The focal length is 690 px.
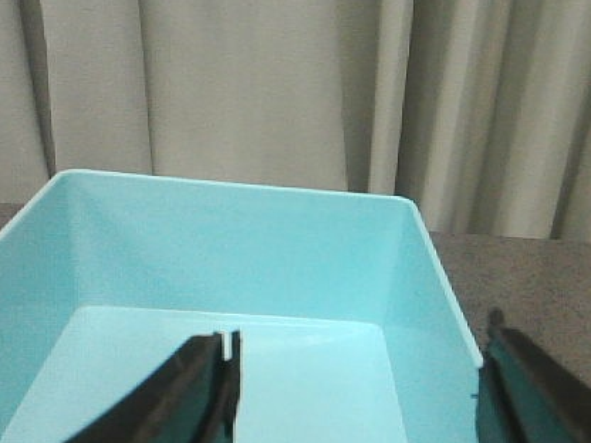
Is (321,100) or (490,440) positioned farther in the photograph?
(321,100)

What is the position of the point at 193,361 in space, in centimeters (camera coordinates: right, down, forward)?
(-1.5, 2.0, 10.4)

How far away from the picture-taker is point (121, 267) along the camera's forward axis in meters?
0.502

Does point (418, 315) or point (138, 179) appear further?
point (138, 179)

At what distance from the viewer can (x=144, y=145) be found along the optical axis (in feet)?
2.171

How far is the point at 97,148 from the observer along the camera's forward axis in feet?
2.152

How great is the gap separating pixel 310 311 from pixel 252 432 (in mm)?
129

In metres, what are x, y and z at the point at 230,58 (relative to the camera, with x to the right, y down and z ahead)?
(-0.058, -0.147, 0.637)

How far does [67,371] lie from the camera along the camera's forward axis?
0.444 m

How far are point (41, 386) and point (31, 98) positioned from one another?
310 mm

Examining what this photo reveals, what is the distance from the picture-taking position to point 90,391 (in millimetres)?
427

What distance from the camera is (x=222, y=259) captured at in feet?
1.639

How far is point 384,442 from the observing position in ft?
1.310

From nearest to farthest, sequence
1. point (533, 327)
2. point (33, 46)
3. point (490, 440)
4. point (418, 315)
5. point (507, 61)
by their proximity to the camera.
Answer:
point (490, 440), point (418, 315), point (533, 327), point (33, 46), point (507, 61)

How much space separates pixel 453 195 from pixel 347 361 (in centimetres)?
30.4

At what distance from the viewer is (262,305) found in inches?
20.24

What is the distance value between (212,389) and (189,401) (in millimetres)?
11

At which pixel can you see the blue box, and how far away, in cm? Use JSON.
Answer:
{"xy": [416, 273], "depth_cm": 41.9}
